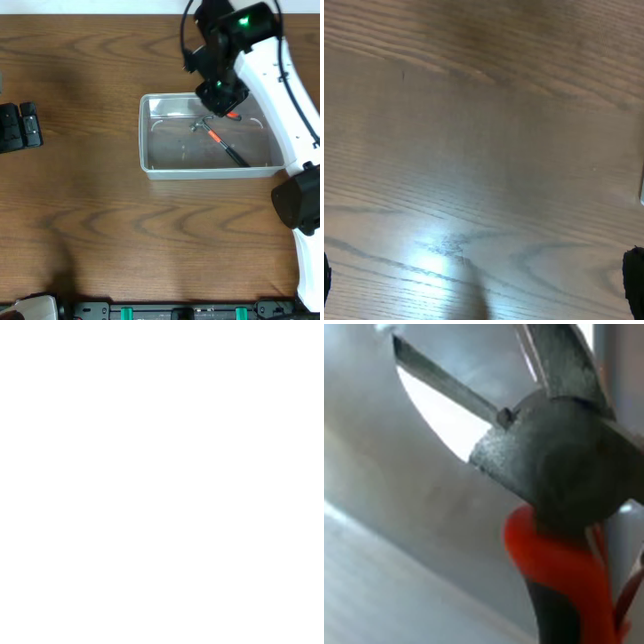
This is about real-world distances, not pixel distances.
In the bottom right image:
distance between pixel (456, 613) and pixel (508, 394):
4.0 inches.
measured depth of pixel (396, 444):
10.2 inches.
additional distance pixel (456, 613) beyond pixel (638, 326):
2.3 inches.
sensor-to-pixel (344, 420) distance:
10.1 inches.
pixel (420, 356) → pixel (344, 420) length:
1.6 inches.
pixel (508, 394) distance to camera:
9.6 inches.
